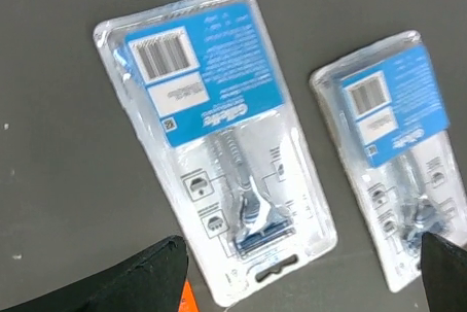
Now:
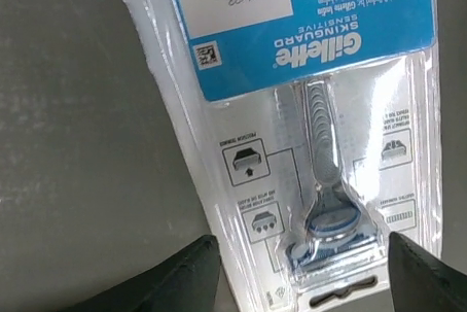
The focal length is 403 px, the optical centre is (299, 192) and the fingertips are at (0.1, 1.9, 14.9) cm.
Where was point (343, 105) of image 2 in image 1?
[248, 145]
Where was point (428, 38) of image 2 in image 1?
[282, 101]
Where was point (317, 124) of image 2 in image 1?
[233, 153]
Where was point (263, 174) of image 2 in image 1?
[210, 192]
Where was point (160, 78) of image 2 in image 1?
[145, 143]
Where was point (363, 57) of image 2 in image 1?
[250, 115]
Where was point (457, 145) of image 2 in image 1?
[324, 161]
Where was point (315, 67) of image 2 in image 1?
[225, 123]
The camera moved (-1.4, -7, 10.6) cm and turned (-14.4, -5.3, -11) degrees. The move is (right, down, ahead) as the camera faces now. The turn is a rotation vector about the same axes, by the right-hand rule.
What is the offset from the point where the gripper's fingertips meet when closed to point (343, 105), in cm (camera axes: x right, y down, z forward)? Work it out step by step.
Match in image 1: (248, 145)
Lens distortion: small
With the camera's turn undone = (248, 145) rotated by (14.4, 5.3, 11) degrees = (304, 32)
Disparity in y = 32 - 105 = -73 px
Pixels from centre = 32 - 192 = -160 px
Depth = (focal length · move down - pixels from centre · move ahead) / disparity = (403 · (-7) - (-160) · 10.6) / (-73) = (-2821 - (-1696)) / (-73) = -1125 / (-73) = 15.4 cm
Right of the camera = (x - centre x) · depth / focal length = (343 - 299) · 15.4 / 403 = 1.7 cm
Down from the camera = (y - centre y) · depth / focal length = (105 - 192) · 15.4 / 403 = -3.3 cm
From the fingertips = (right, down, depth) - fingertips = (1.7, -3.3, 15.4) - (0.1, 1.9, 14.9) = (1.6, -5.2, 0.5) cm
If I closed now, would that point be between the fingertips? no
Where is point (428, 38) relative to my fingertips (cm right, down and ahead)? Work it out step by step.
Match in image 1: (282, 101)
Lens distortion: small
With the camera's turn undone = (282, 101) rotated by (14.4, 5.3, 11) degrees = (349, -12)
Disparity in x = 349 - 428 = -79 px
Pixels from centre = 349 - 299 = 50 px
Depth = (focal length · move right - pixels from centre · move ahead) / disparity = (403 · (-1.4) - 50 · 10.6) / (-79) = (-564.2 - 530) / (-79) = -1094.2 / (-79) = 13.9 cm
Right of the camera = (x - centre x) · depth / focal length = (428 - 299) · 13.9 / 403 = 4.4 cm
Down from the camera = (y - centre y) · depth / focal length = (38 - 192) · 13.9 / 403 = -5.3 cm
From the fingertips = (right, down, depth) - fingertips = (4.4, -5.3, 13.9) - (0.1, 1.9, 14.9) = (4.3, -7.2, -1.0) cm
If I closed now, would that point be between the fingertips? no
